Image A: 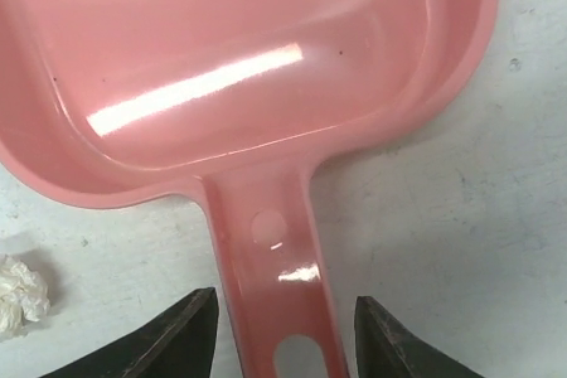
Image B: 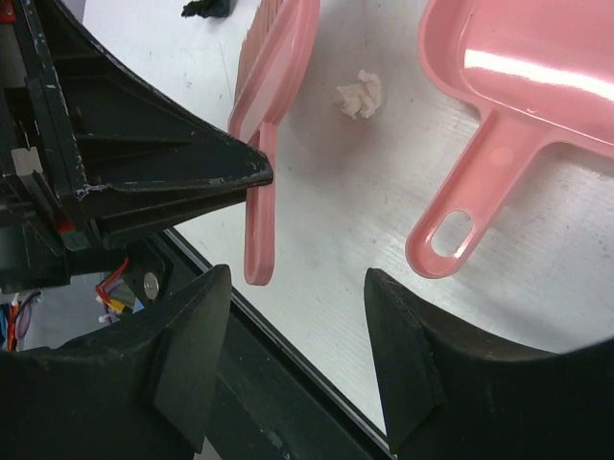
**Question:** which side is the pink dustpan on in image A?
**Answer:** left

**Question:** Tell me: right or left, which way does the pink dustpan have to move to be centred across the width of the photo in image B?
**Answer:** left

